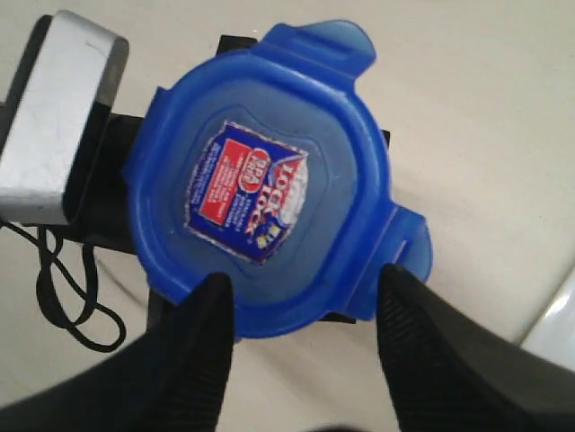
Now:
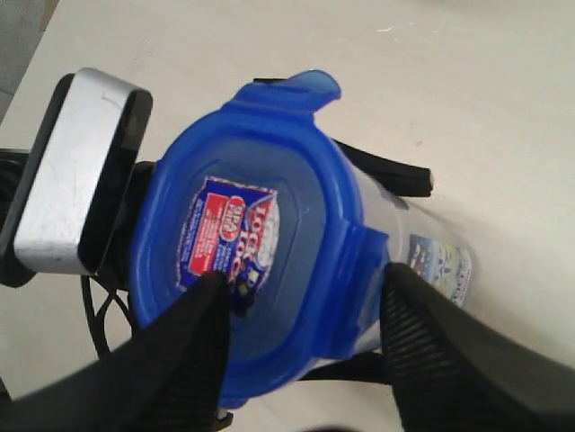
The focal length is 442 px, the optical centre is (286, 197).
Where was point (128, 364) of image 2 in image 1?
on the gripper
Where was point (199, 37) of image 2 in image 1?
[138, 25]
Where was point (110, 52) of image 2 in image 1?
hidden
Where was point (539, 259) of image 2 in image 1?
[434, 221]
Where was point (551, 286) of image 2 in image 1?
[442, 242]
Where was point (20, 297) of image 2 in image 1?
out of view
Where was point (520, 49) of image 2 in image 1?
[421, 54]
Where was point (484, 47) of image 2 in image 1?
[393, 51]
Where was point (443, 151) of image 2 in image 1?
hidden
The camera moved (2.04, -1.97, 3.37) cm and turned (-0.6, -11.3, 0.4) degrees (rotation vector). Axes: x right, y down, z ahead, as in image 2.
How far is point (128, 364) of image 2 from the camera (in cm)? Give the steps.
Same point in image 1: it moves with the camera, so can't triangulate
Depth ≈ 7.1 cm
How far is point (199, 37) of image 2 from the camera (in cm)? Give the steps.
Same point in image 1: (138, 25)
Lens distortion: small
Without the rotation = (138, 25) rotated by (0.6, 11.3, -0.4) degrees = (229, 28)
Shift in x = 229 - 199 = 30 px
Pixels from centre = 229 - 286 = -57 px
Depth = (focal length * move right - pixels from centre * move ahead) / shift = (442 * 2.04 - (-57) * 3.37) / 30 = (901.68 - (-192.09)) / 30 = 1093.77 / 30 = 36.5 cm
